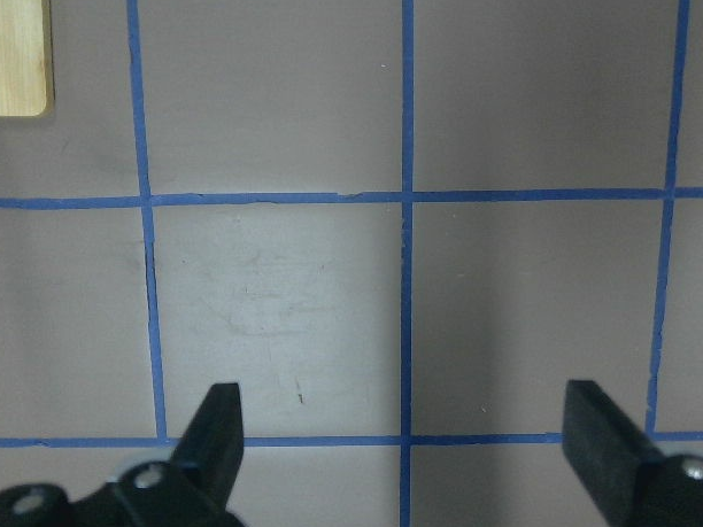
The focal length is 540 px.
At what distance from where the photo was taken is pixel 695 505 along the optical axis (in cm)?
8.7

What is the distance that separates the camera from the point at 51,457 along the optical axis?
1.763ft

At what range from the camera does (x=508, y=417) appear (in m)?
0.521

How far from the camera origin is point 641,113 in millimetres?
474

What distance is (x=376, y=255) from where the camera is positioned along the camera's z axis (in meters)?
0.499

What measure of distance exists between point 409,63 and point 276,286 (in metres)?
0.234

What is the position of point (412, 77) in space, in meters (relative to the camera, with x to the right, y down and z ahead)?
(0.054, -0.164, 0.473)

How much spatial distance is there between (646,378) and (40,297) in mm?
583

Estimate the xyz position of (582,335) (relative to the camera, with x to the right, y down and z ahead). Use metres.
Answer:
(0.220, 0.069, 0.507)

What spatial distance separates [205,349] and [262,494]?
0.521ft

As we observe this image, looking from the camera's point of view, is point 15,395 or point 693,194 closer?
point 693,194

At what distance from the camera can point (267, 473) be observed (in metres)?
0.535

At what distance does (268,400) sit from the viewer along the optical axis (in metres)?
0.523

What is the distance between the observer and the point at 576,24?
463mm

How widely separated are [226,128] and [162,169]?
70 millimetres

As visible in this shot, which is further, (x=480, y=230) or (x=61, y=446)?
(x=61, y=446)

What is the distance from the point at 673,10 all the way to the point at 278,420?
51.8 centimetres

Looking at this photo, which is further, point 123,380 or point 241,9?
point 123,380

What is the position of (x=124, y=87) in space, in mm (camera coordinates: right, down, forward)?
(-201, -156, 479)

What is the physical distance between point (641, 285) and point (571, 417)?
420mm

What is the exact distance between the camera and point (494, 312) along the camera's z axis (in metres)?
0.505
